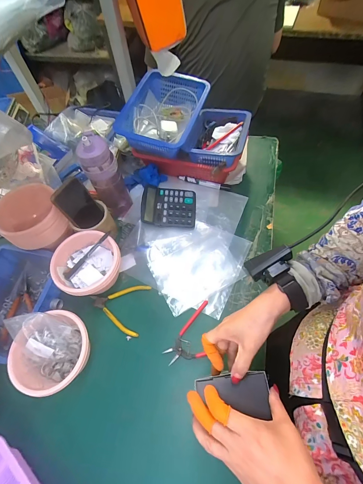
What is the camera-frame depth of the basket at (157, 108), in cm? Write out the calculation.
Edges: (178, 73), (139, 151)
Actual size across the view ≈ 24.8 cm
Size in pixels = √((178 - 139)² + (151 - 73)²) = 87 px
Focal length ≈ 250 px
Distance from the camera = focal length · actual size / size in pixels = 250 · 24.8 / 87 = 71.3 cm
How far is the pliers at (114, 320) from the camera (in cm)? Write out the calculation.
Edges: (91, 297), (138, 337)
Actual size across the view ≈ 14.9 cm
Size in pixels = √((138 - 91)² + (337 - 297)²) = 62 px
Distance from the camera = focal length · actual size / size in pixels = 250 · 14.9 / 62 = 60.1 cm
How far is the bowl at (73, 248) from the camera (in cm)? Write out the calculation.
Edges: (50, 263), (120, 263)
Actual size across the view ≈ 17.0 cm
Size in pixels = 120 - 50 = 70 px
Distance from the camera = focal length · actual size / size in pixels = 250 · 17.0 / 70 = 60.7 cm
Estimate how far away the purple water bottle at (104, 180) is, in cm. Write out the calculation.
Edges: (83, 135), (126, 213)
Actual size across the view ≈ 22.9 cm
Size in pixels = √((126 - 83)² + (213 - 135)²) = 89 px
Distance from the camera = focal length · actual size / size in pixels = 250 · 22.9 / 89 = 64.3 cm
